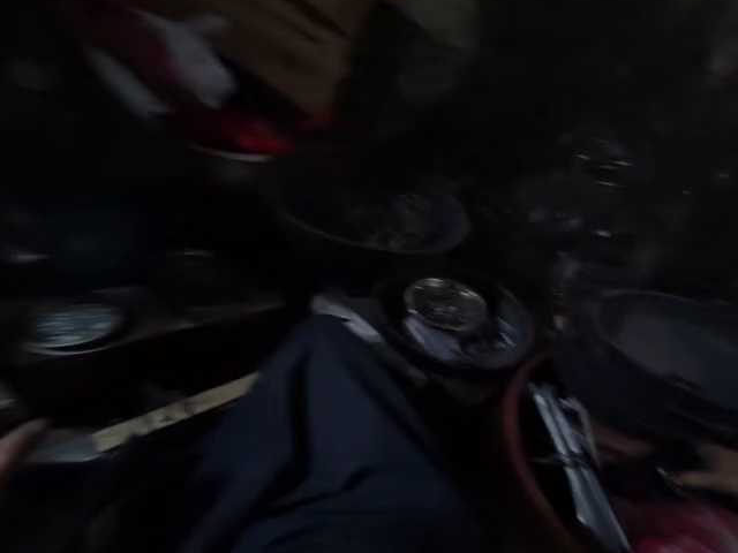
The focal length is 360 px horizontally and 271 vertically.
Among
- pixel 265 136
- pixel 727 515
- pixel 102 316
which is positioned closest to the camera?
pixel 727 515

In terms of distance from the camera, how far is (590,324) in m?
0.625

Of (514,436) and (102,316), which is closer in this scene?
(514,436)

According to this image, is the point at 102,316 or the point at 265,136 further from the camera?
the point at 265,136

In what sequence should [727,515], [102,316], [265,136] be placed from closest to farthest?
1. [727,515]
2. [102,316]
3. [265,136]

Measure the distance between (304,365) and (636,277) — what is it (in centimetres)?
107.6

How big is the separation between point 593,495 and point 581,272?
791 millimetres

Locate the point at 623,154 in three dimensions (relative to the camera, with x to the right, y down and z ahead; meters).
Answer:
(0.870, -0.545, 1.222)

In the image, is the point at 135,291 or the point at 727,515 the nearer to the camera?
the point at 727,515

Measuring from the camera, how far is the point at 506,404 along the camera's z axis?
2.060ft

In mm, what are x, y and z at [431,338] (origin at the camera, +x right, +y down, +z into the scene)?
(140, 184, 781)

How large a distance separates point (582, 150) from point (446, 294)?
0.962m

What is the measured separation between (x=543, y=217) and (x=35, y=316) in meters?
1.300

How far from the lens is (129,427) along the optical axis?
2.620ft

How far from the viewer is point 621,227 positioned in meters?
1.101

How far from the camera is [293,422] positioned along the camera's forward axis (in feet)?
1.332

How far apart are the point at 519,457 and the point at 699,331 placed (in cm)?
68.0

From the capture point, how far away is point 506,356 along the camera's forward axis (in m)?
0.775

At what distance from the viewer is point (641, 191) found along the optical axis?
116.2cm

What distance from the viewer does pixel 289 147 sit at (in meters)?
0.909

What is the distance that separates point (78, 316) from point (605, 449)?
1.084m

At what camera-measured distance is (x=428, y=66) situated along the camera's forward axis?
66.45 inches

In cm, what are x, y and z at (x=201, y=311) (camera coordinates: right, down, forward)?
(-38.3, 11.4, 88.3)
